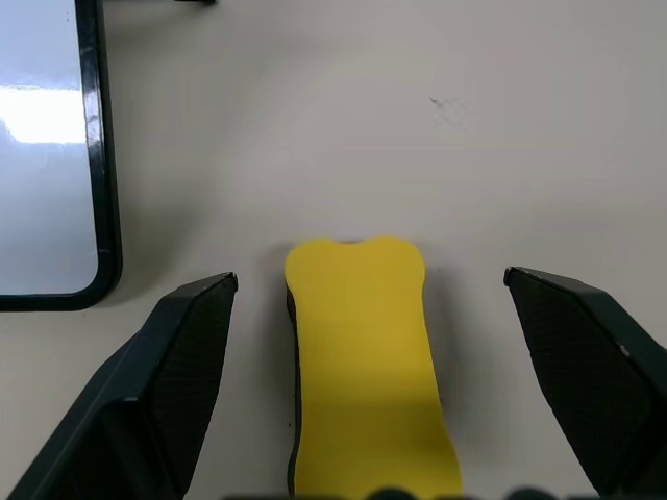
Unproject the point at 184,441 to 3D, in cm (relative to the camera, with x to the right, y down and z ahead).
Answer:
(-2.5, 3.3, 7.0)

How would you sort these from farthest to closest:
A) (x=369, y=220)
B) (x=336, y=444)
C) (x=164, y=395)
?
(x=369, y=220) → (x=336, y=444) → (x=164, y=395)

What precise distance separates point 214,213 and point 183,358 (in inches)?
2.22

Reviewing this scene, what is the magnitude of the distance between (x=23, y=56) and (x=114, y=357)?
0.07 m

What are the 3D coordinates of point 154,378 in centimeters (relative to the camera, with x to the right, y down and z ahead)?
(-2.6, 1.9, 6.1)

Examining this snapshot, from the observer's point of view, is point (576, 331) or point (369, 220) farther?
point (369, 220)

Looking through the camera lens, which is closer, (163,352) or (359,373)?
(163,352)

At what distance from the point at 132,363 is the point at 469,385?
8.5 centimetres

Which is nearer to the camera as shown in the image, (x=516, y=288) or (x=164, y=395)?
(x=164, y=395)

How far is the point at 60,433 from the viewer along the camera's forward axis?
0.06m

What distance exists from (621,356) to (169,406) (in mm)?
72

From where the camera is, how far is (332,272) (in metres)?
0.10

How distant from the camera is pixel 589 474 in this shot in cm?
7.2

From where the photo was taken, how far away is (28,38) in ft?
0.30

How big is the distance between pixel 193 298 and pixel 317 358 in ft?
0.11

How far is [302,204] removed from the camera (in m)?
0.12

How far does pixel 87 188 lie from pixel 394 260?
0.08 metres

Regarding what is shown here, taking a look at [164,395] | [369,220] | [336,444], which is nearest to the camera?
[164,395]

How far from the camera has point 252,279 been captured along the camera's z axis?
0.11 meters

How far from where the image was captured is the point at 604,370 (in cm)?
6.7

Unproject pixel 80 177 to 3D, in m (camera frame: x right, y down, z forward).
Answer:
(-0.056, -0.016, 0.093)

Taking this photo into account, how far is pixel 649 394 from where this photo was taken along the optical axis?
61 millimetres

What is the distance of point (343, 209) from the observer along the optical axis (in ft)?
0.41
